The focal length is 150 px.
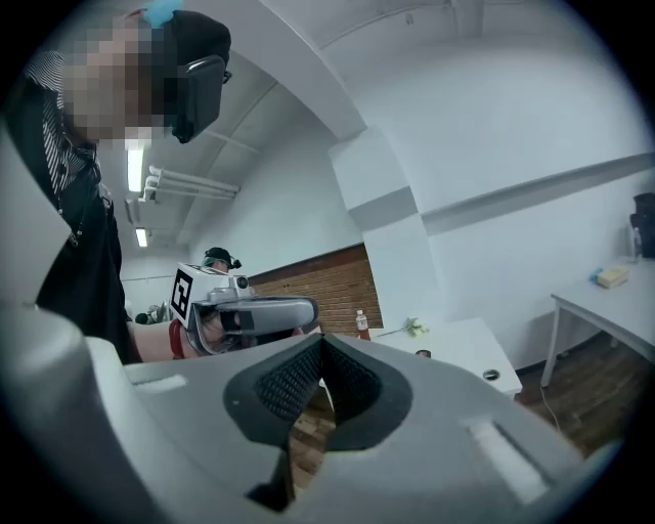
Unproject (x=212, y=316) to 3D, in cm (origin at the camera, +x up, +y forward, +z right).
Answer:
(-5.9, 14.4, -12.6)

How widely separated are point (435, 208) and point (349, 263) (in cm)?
80.4

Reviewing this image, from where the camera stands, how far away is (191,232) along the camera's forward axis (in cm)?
304.6

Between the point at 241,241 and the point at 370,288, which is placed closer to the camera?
the point at 370,288

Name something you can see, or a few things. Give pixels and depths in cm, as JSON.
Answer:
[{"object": "brick wall", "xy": [329, 278], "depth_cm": 149.0}]

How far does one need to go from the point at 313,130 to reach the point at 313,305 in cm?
190.2

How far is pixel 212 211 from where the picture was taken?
8.363 ft

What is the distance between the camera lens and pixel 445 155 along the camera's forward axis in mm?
761

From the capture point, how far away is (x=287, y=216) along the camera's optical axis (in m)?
1.54

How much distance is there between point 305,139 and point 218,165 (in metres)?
1.44

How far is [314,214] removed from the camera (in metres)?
1.37

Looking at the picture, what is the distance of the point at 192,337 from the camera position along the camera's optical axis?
135 mm

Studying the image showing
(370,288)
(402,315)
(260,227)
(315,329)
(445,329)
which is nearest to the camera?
(445,329)

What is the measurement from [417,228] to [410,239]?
0.273ft

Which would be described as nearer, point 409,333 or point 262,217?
point 409,333

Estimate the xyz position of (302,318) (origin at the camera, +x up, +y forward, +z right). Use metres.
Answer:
(-0.054, 0.145, -0.024)

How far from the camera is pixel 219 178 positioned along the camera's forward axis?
2.03 metres

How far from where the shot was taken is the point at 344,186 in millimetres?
978
